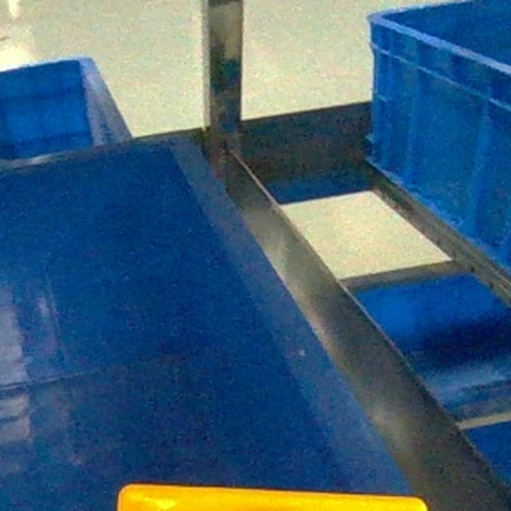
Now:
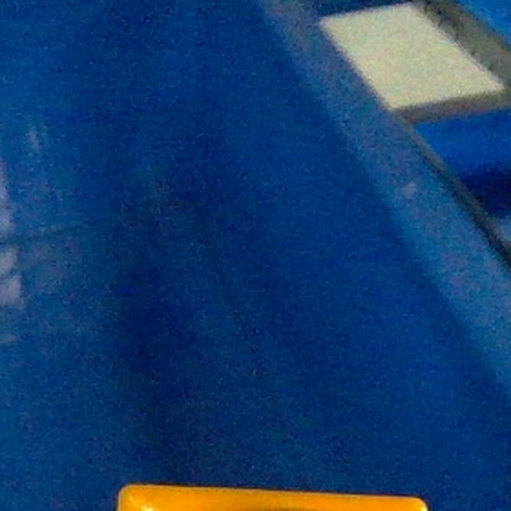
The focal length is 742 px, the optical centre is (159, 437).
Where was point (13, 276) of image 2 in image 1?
[24, 417]
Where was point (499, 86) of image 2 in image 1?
[447, 257]
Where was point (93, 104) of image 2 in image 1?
[93, 281]
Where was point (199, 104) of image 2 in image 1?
[177, 281]
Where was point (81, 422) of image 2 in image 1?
out of view
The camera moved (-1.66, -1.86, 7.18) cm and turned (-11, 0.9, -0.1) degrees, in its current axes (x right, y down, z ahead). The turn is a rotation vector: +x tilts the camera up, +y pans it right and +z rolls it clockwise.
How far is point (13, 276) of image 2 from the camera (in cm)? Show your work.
In image 1: (24, 417)
Lens distortion: small
Without the rotation = (24, 417) rotated by (11, -0.9, 0.1) degrees = (9, 271)
Disparity in y = 271 - 276 = -5 px, too small to triangulate
Depth ≈ 44.4 cm
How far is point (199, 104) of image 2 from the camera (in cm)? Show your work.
In image 1: (177, 281)
Lens distortion: small
Without the rotation = (177, 281) rotated by (11, -0.9, 0.1) degrees = (166, 124)
Disparity in x = 166 - 199 = -33 px
Pixels from centre = 166 - 159 = 7 px
Depth = (focal length · move right - pixels from centre · move ahead) / disparity = (742 · (-1.66) - 7 · 7.18) / (-33) = (-1231.72 - 50.26) / (-33) = -1281.98 / (-33) = 38.8 cm
